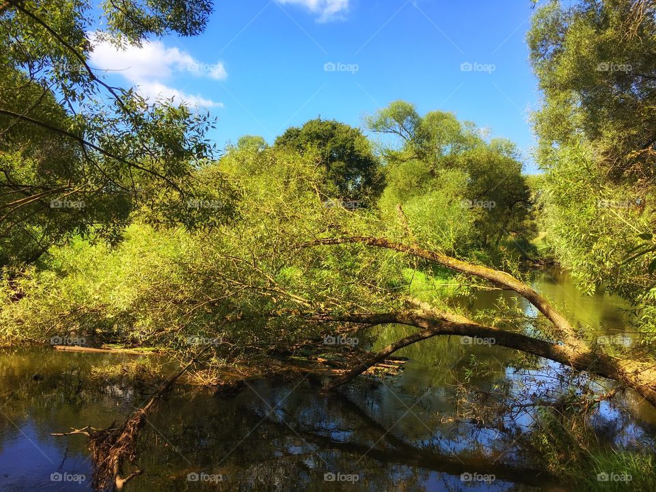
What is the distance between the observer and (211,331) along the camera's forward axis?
347 inches

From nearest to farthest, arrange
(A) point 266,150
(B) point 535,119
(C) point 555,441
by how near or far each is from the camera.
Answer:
(C) point 555,441
(B) point 535,119
(A) point 266,150

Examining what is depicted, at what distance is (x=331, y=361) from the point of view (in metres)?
11.0

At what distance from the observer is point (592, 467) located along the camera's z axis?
21.8ft

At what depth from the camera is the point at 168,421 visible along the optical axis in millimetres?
8484

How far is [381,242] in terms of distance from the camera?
867 cm

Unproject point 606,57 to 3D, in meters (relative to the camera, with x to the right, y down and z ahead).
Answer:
(7.03, -4.77, 11.18)

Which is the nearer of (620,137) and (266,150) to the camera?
(620,137)

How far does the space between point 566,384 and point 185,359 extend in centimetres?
713

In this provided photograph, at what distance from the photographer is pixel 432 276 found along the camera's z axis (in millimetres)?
8984

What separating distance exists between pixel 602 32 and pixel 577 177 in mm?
6361

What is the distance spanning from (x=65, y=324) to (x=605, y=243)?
1169 centimetres

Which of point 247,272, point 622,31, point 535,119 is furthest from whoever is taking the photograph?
point 535,119

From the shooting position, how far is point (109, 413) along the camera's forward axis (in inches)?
340

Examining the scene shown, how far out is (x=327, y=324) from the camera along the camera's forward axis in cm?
891

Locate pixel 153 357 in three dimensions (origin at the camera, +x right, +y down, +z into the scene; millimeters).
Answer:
(-4472, 2862, 11344)

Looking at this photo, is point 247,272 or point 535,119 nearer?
point 247,272

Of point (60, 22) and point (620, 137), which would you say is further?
point (620, 137)

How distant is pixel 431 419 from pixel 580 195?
5.03 metres

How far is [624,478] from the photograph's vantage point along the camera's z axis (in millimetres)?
5855

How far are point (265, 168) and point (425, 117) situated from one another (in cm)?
2308

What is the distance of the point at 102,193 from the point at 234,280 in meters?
2.85

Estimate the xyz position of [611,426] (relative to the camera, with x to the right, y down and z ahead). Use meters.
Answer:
(5.44, 3.45, 8.48)
